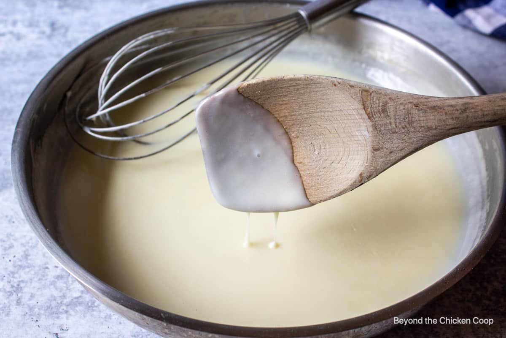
the surface at 443,6 depth: 54.0 cm.
depth to the whisk wire at 146,50: 47.4 cm.
nearer the camera, the surface at 310,101 or the surface at 54,141: The surface at 310,101.
